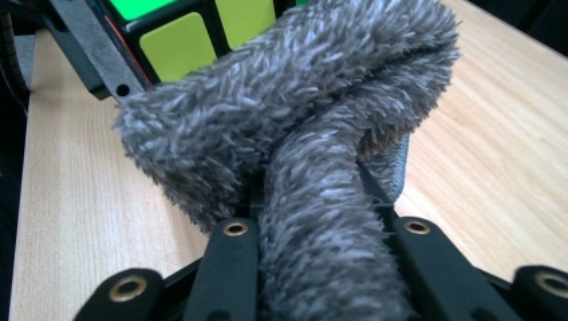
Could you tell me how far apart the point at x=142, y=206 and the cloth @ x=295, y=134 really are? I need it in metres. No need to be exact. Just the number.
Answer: 0.15
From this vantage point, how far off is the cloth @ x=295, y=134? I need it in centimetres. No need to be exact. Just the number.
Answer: 9
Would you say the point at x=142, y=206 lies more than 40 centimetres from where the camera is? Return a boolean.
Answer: False
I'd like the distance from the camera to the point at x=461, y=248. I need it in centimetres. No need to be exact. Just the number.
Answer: 20
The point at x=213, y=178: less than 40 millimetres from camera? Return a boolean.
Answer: False
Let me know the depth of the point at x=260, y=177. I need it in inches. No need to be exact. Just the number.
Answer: 4
